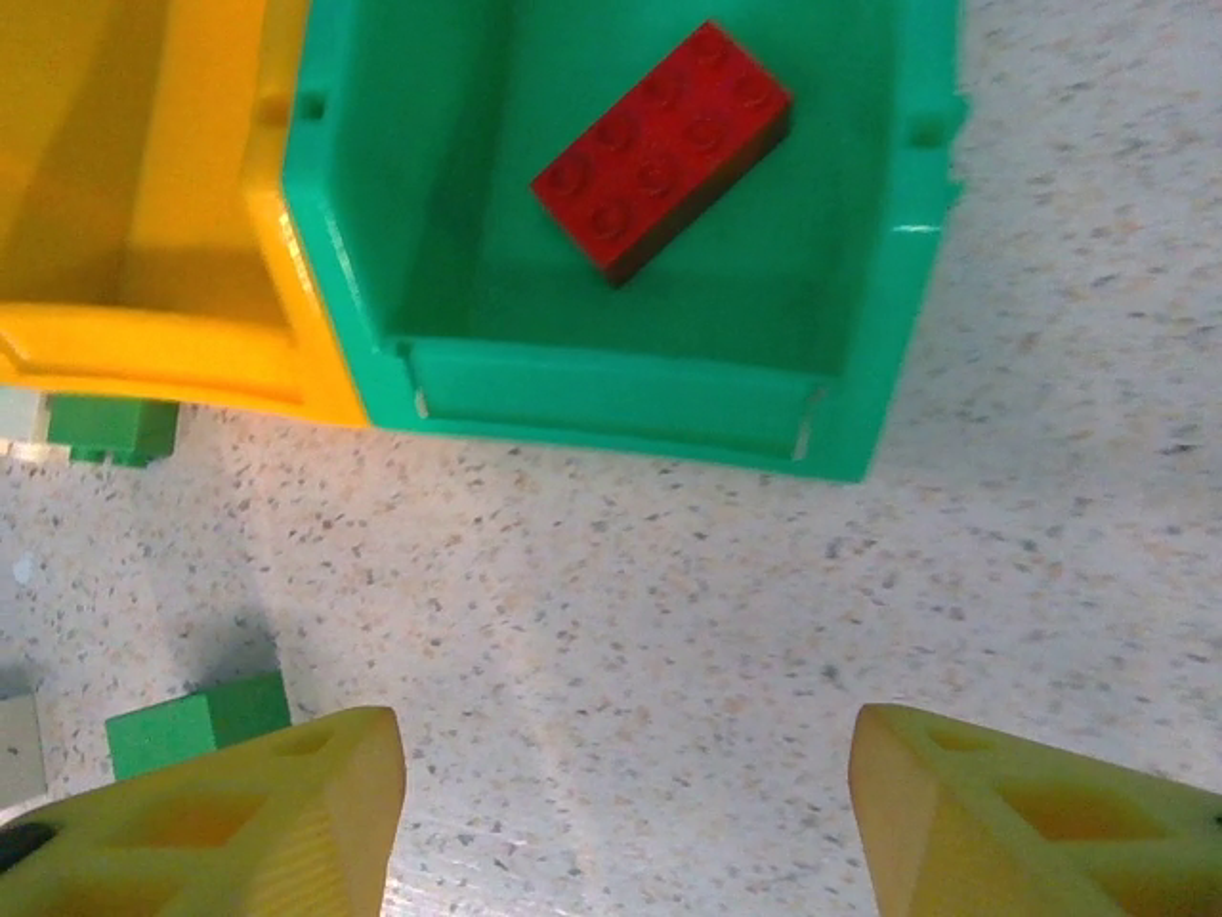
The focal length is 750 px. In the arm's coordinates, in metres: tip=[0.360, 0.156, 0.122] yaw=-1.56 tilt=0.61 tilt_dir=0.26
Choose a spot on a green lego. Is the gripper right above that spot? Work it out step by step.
Green lego: pixel (191, 726)
Where the gripper would land: (693, 647)
Gap right in the picture: about -0.127 m
Gap up in the picture: about -0.019 m
Picture right, in the arm's axes = (cos(yaw), sin(yaw)) = (cos(-1.56), sin(-1.56)) = (0.011, -1.000)
Picture up, in the arm's axes = (-sin(yaw), cos(yaw)) = (1.000, 0.011)
Move = gap right * picture right + gap up * picture up = -0.127 * (0.011, -1.000) + (-0.019) * (1.000, 0.011) = (-0.020, 0.127) m
New position = tip + move = (0.360, 0.156) + (-0.020, 0.127) = (0.340, 0.283) m
Distance to move = sqrt((-0.020)^2 + 0.127^2) = 0.129 m
Lined up (within 0.02 m)? 0.129 >= 0.02, so no
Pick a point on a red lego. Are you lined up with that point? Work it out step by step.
Red lego: pixel (661, 148)
Where the gripper would land: (693, 647)
Gap right in the picture: about -0.003 m
Gap up in the picture: about 0.126 m
Picture right, in the arm's axes = (cos(yaw), sin(yaw)) = (cos(-1.56), sin(-1.56)) = (0.011, -1.000)
Picture up, in the arm's axes = (-sin(yaw), cos(yaw)) = (1.000, 0.011)
Move = gap right * picture right + gap up * picture up = -0.003 * (0.011, -1.000) + 0.126 * (1.000, 0.011) = (0.126, 0.004) m
New position = tip + move = (0.360, 0.156) + (0.126, 0.004) = (0.486, 0.160) m
Distance to move = sqrt(0.126^2 + 0.004^2) = 0.126 m
Lined up (within 0.02 m)? 0.126 >= 0.02, so no
